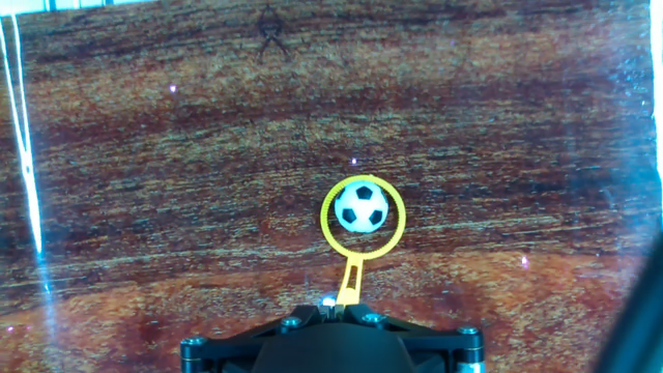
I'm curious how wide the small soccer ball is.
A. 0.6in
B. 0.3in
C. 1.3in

C

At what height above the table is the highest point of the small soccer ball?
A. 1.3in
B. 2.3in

A

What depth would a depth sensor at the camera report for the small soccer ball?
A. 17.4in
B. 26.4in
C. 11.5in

C

